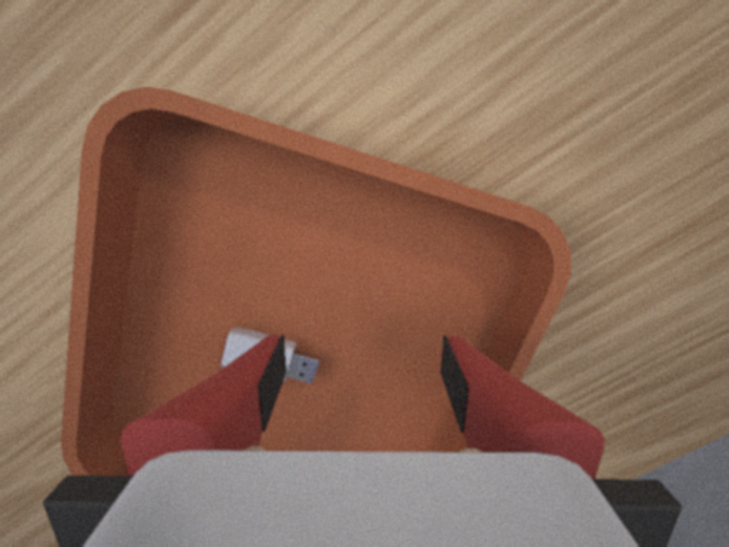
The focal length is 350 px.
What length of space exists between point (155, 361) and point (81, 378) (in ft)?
0.091

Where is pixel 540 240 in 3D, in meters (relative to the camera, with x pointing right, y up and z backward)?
(0.064, 0.012, -0.128)

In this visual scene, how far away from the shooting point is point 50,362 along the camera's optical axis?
0.163m

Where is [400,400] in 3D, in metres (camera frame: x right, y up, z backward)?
(0.017, -0.061, -0.168)

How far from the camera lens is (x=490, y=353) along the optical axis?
15.6 centimetres

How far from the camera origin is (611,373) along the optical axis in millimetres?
168

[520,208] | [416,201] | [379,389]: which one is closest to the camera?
[520,208]

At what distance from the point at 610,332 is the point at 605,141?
8.4cm

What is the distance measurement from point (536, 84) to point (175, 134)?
13.6 cm

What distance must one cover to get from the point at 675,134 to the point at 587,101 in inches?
1.52

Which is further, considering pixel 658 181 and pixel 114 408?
pixel 114 408

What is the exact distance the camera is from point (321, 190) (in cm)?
13.9

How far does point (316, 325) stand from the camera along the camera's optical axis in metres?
0.156

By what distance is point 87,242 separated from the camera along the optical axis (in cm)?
12.1

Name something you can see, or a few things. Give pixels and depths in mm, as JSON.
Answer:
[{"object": "tray", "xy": [292, 267], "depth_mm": 148}, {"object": "plug", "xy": [296, 359], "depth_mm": 153}]

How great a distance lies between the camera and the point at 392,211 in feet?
0.465

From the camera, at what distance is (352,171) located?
0.137 m

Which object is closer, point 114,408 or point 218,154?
point 218,154
